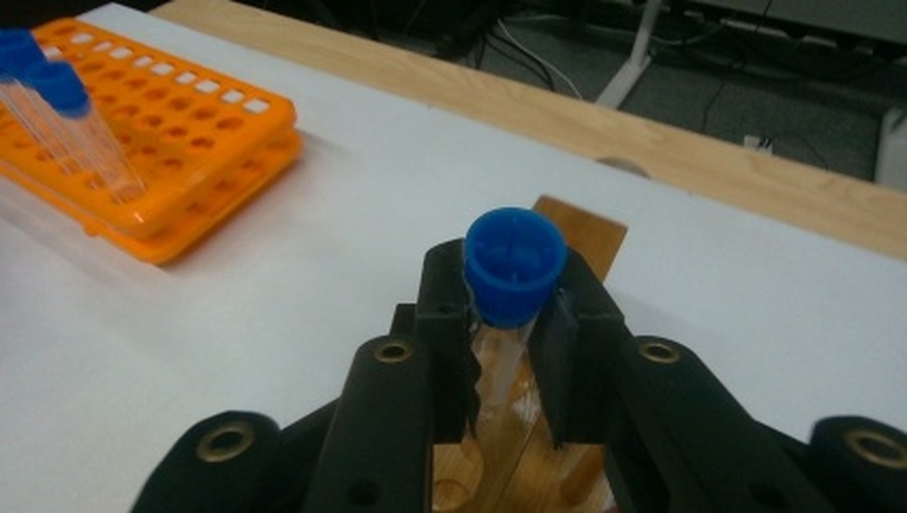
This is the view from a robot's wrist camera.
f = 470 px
How far should the jaws open to grab the blue cap near (514,240), in millimetres? A rough figure will do. Number only.
Answer: 17
In terms of depth, which comes first from the camera: the blue-capped tube near (93,144) or the orange rack?
Answer: blue-capped tube
Give me the range from the camera to the blue cap near (514,240). (in millimetres) A rough figure will do. Number only.
Answer: 93
